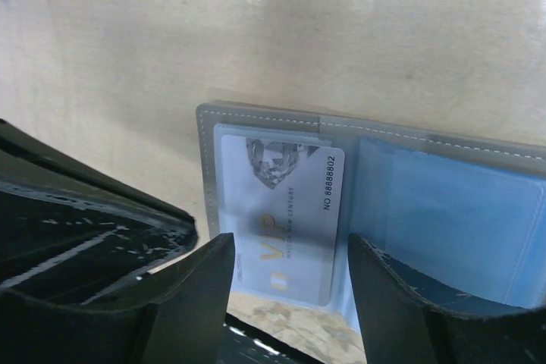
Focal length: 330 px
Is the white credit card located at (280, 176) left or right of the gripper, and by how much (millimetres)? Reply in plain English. It's 4mm left.
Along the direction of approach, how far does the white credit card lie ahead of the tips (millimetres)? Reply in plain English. Around 21mm forward.
